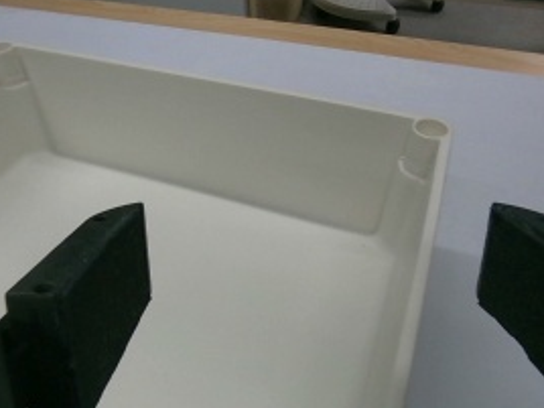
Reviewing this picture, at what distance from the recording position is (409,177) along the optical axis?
0.22 metres

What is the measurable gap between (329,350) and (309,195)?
0.09m

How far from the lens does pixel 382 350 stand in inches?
7.46

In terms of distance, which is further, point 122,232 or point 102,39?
point 102,39

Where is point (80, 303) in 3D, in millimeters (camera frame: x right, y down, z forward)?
(-31, 16, 71)

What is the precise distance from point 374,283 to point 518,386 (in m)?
0.08

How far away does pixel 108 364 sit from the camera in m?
0.08

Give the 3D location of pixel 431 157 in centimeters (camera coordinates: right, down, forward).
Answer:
(7.6, -2.2, 21.0)

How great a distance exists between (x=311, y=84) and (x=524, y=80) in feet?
0.64

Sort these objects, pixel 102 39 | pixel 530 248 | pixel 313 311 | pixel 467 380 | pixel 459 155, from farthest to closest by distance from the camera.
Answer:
1. pixel 102 39
2. pixel 459 155
3. pixel 313 311
4. pixel 467 380
5. pixel 530 248

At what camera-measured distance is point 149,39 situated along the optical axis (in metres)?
0.48

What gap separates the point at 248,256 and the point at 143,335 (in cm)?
7.1

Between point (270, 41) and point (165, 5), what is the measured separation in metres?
1.31

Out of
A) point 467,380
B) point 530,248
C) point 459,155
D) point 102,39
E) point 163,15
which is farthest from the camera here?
point 163,15

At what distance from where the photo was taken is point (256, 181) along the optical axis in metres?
0.28

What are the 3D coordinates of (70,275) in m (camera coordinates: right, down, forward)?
(-0.032, 0.011, 0.070)

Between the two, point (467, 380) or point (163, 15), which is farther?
point (163, 15)

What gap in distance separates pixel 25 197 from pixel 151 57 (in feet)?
0.69

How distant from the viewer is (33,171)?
316mm

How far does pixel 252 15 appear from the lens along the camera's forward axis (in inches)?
60.17

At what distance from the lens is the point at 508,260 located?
9.0 centimetres

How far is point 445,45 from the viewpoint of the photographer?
1.576 ft

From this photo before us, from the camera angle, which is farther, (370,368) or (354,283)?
(354,283)
